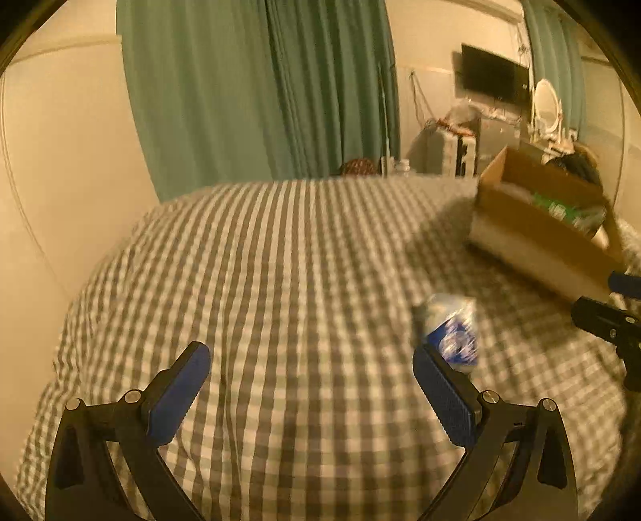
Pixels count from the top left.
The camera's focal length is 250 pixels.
Prompt: Out of the pack near (453, 333) and the spot at pixel (395, 219), which is closer in? Tell me briefly.
Response: That would be the pack near (453, 333).

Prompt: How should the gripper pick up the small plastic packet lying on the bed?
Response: Close the jaws gently around its sides so the soft plastic isn't crushed or torn.

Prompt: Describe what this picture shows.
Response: A gripper's jaws reach over a bed with a checked cover, where a blue and white plastic packet and an open cardboard box lie, with green curtains and a wall-mounted television behind.

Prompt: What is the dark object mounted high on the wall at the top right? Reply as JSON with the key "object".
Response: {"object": "television"}

Prompt: What's the depth to the spot at pixel (271, 98)? Report lengths in cm. Tell me briefly.
Response: Its depth is about 138.2 cm.

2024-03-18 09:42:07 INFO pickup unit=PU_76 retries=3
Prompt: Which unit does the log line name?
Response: The log line names unit PU_76.

Prompt: how far is it the pack near (453, 333) to the spot at pixel (375, 194)
Report lengths in cm. Tell me briefly.
Response: Just about 26.1 cm.

